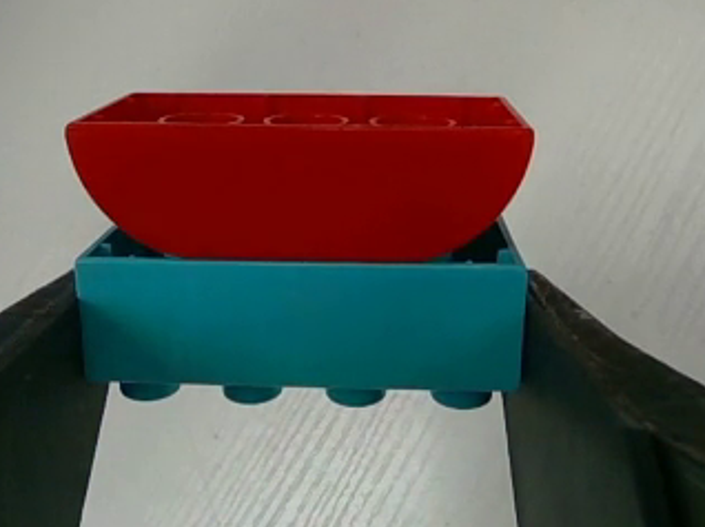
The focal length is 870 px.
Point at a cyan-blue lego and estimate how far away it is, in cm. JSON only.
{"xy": [300, 319], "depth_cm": 12.1}
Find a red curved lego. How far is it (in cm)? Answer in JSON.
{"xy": [295, 178], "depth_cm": 11.6}
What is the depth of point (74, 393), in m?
0.125
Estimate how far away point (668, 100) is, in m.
0.276
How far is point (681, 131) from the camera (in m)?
0.273
